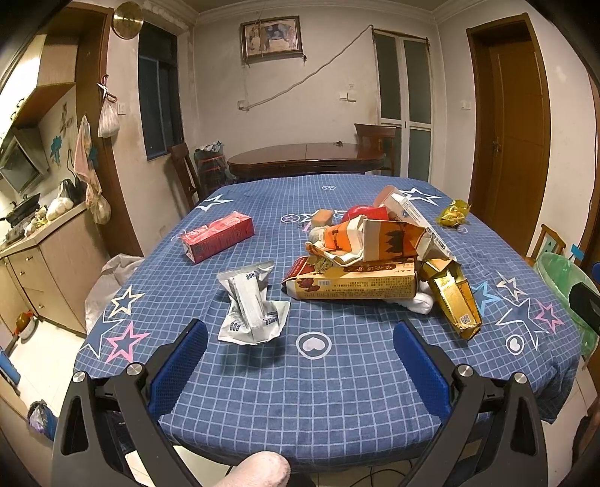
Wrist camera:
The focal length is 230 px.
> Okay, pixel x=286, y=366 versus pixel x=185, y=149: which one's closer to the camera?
pixel x=286, y=366
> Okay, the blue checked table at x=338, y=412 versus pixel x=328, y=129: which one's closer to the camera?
blue checked table at x=338, y=412
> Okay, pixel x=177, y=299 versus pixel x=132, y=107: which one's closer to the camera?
pixel x=177, y=299
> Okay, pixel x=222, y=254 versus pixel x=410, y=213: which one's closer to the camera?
pixel x=410, y=213
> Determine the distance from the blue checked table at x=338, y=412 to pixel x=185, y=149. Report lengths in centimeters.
208.6
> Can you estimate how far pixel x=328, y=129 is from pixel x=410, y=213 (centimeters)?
211.4
